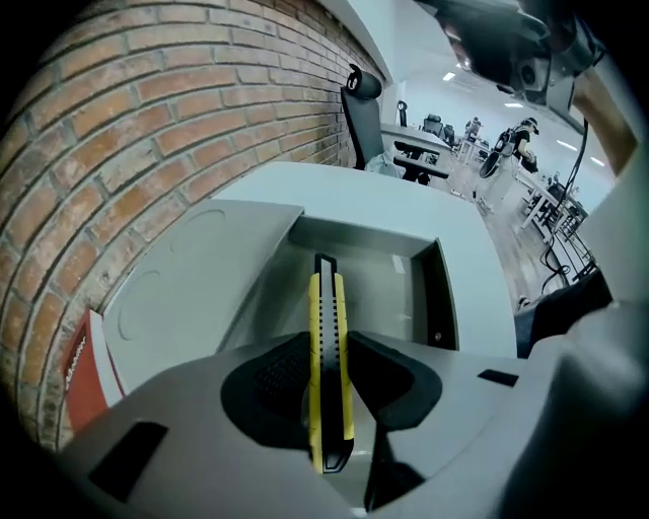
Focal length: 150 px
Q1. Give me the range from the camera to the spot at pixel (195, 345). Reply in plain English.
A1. The camera depth at the spot at pixel (195, 345) is 7.4 centimetres.

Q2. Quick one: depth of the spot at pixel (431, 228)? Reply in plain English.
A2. Relative to the camera, the spot at pixel (431, 228) sits at a depth of 20.4 centimetres.

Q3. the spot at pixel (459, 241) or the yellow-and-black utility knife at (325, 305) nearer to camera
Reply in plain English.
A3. In this photo, of the spot at pixel (459, 241) and the yellow-and-black utility knife at (325, 305), the one closer to the camera is the yellow-and-black utility knife at (325, 305).

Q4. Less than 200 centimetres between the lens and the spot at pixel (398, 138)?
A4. Yes

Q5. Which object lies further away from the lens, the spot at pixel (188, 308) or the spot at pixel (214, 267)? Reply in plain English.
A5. Of the spot at pixel (188, 308) and the spot at pixel (214, 267), the one with the larger depth is the spot at pixel (214, 267).

